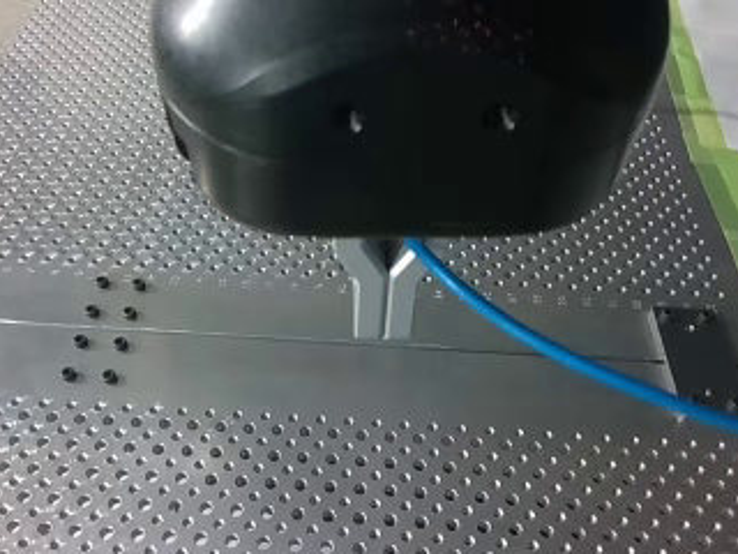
Tell me how far into the scene pixel column 347, row 377 sits, measured from the camera. -> Roughly 52.0 centimetres
Report the depth value at pixel column 704, row 190. -> Roughly 68.3 centimetres
Tell me if pixel column 665, row 234 is beyond 100 centimetres from the camera. Write 1 for yes and 0 for no. -> 0
How far off is pixel column 607, row 425 from whoever took this picture? -> Roughly 50.7 centimetres
What depth does the camera see pixel column 93, row 315 at? -> Roughly 54.3 centimetres
